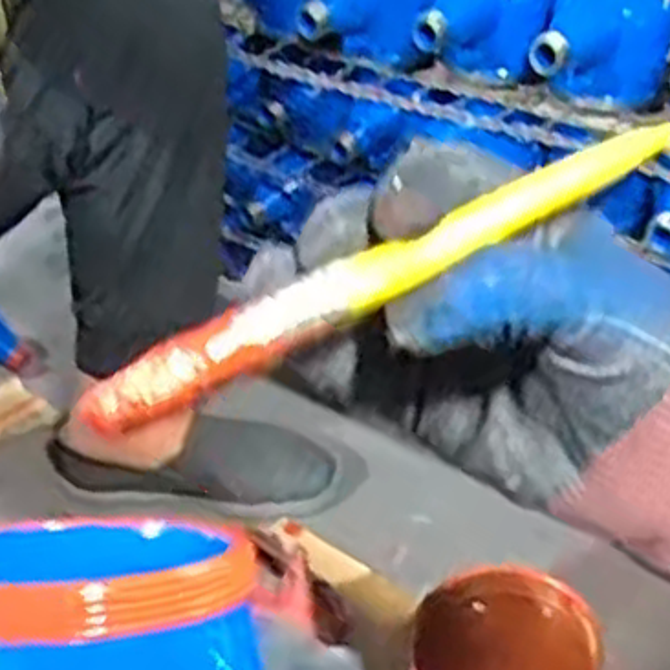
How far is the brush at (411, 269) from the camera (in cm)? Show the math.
Opposite edges: (84, 422), (669, 126)
Physical size parallel to the image plane ~ 16.9 cm
Size in pixels = sqrt((669 - 84)**2 + (422 - 126)**2) = 656 px
Focal length ~ 1160 px
Distance from the camera = focal length * physical size / size in pixels = 1160 * 16.9 / 656 = 29.9 cm
